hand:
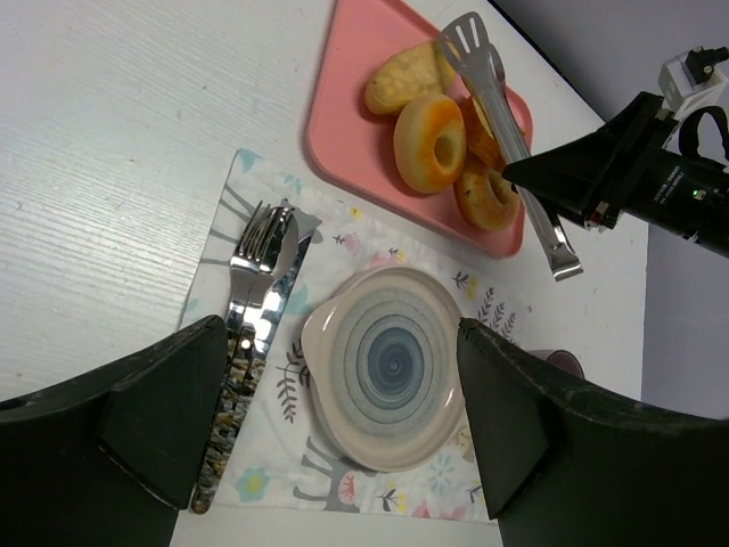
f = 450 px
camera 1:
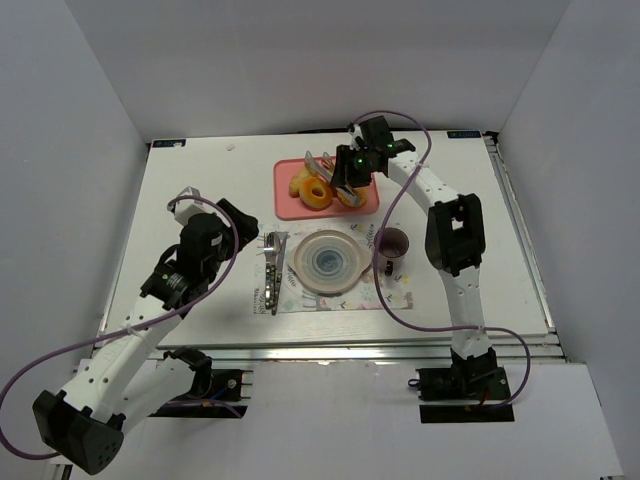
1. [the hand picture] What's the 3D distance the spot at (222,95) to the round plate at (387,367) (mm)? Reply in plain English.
I'd say 274mm.
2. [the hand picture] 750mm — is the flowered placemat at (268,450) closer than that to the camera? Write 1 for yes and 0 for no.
1
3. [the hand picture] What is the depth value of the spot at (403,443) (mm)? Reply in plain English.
Approximately 418mm.
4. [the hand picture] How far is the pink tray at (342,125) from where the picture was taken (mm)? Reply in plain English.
The depth is 420mm.
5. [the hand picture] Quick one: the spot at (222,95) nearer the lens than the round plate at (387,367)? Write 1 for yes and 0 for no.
1
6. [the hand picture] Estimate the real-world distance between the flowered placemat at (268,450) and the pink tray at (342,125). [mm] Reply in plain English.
My estimate is 292mm.
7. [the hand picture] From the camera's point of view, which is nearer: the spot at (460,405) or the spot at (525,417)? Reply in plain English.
The spot at (525,417) is closer to the camera.
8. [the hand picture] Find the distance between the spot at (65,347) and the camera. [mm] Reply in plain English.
Around 282mm.
